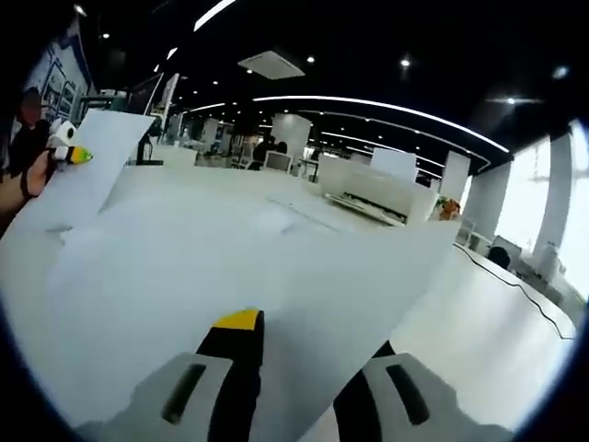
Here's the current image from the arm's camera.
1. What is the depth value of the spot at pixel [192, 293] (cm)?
Approx. 12.3 cm.
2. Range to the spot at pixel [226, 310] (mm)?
Approx. 120 mm.
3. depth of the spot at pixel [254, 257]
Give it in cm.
Approx. 19.8 cm.
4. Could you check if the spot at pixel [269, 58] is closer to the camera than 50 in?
No.
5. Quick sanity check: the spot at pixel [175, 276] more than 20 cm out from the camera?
No.
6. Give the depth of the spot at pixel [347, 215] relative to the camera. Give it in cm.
Approx. 49.6 cm.
